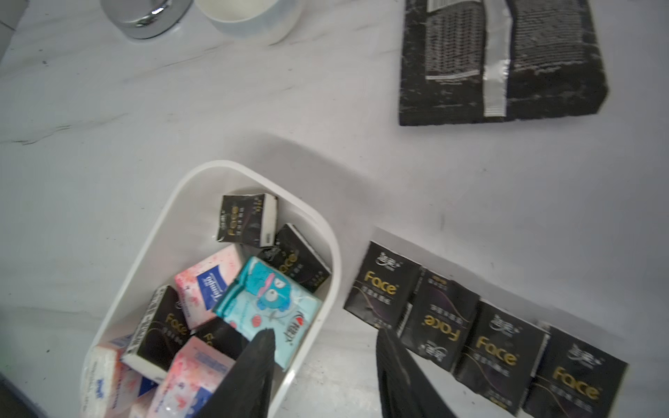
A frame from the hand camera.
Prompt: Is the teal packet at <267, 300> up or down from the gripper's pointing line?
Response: down

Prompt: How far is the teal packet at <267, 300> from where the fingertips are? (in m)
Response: 0.101 meters

